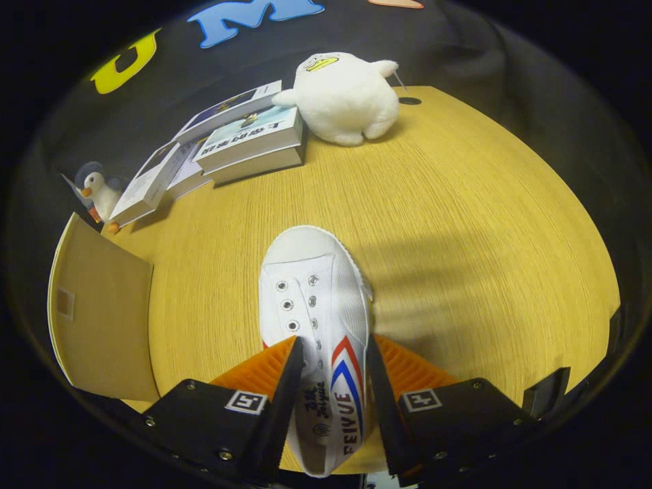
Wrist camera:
farther from lens, the white canvas shoe at column 314, row 299 or the wooden table at column 471, row 224: wooden table
further back: the white plush duck at column 346, row 98 or point column 202, row 357: white plush duck at column 346, row 98
d(the white canvas shoe at column 314, row 299, the wooden table at column 471, row 224) (m): 0.183
point column 422, row 126/point column 304, row 323 closer to camera: point column 304, row 323
point column 234, row 356 distance to camera (m): 0.193
camera range to point column 225, row 156 (m): 0.284
point column 341, row 384 camera distance (m): 0.114
